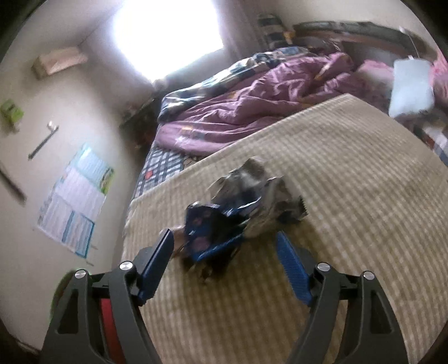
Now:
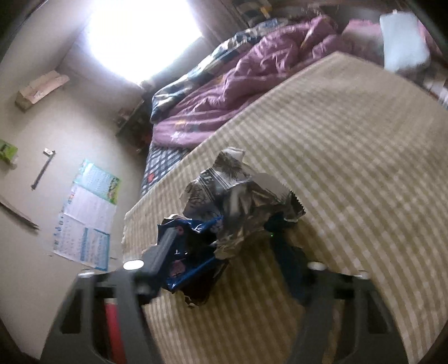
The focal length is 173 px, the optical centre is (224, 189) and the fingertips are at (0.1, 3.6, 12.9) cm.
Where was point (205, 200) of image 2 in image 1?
[233, 192]
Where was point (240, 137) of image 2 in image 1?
[258, 150]
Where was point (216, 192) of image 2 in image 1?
[243, 187]
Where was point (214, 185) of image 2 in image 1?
[242, 182]
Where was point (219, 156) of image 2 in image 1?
[247, 161]
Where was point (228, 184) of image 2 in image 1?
[253, 183]
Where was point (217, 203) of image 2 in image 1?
[243, 196]
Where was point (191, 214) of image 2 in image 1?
[219, 202]
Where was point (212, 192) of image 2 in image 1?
[239, 187]
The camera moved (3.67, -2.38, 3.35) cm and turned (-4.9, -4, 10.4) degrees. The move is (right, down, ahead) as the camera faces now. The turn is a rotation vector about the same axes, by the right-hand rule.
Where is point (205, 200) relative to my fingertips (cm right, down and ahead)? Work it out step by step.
Same point in image 1: (233, 192)
Lens distortion: small
Without the rotation = (233, 192) rotated by (4.9, 4, -10.4) degrees = (244, 174)
Disparity in x = 244 - 205 = 39 px
Pixels from centre = 244 - 224 = 20 px
Depth = (focal length · move right - pixels from centre · move ahead) / disparity = (173 · 3.67 - 20 · 3.35) / 39 = (634.91 - 67) / 39 = 567.91 / 39 = 14.6 cm
Right of the camera = (x - centre x) · depth / focal length = (205 - 224) · 14.6 / 173 = -1.6 cm
Down from the camera = (y - centre y) · depth / focal length = (200 - 189) · 14.6 / 173 = 0.9 cm
From the fingertips = (right, down, depth) - fingertips = (-1.6, 0.9, 14.6) - (0.1, 3.6, 12.9) = (-1.7, -2.7, 1.7) cm
Between the fingers? no
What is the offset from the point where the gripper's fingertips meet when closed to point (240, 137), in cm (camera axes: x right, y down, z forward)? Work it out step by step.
Same point in image 1: (258, 150)
Lens distortion: too large to triangulate
Depth by eye ≈ 22.2 cm
Right of the camera ≈ 2.1 cm
Down from the camera ≈ -7.0 cm
From the fingertips = (right, down, depth) - fingertips = (2.1, -7.0, 22.2) - (0.1, 3.6, 12.9) = (2.0, -10.6, 9.3) cm
Between the fingers? no
